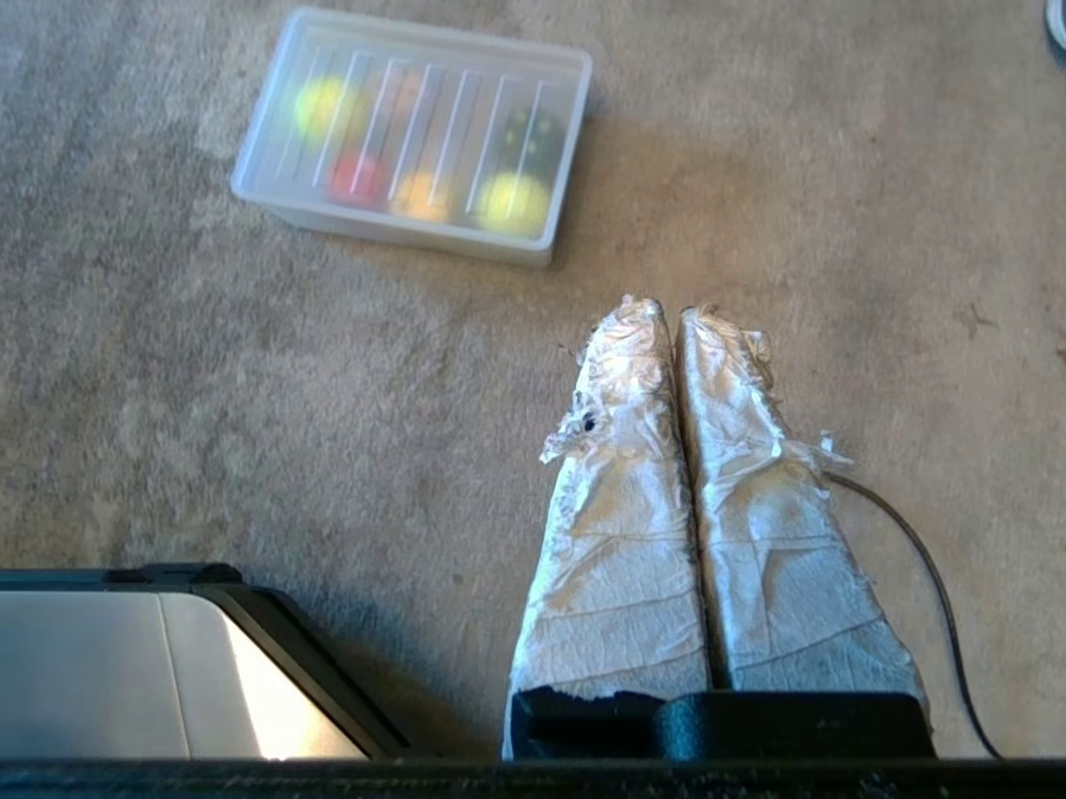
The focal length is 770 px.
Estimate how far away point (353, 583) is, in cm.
63.5
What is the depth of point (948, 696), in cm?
60.9
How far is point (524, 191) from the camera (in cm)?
64.2
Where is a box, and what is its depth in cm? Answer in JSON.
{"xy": [401, 229], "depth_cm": 64.7}
